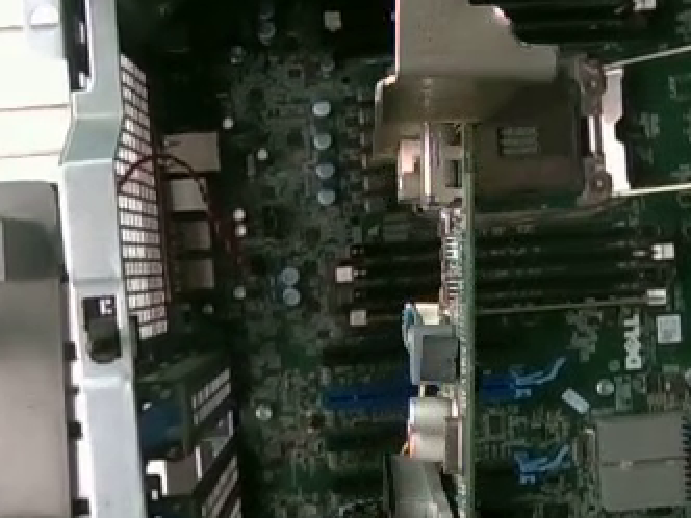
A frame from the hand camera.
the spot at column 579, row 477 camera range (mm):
389
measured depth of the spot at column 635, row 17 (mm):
376
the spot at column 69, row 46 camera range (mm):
261
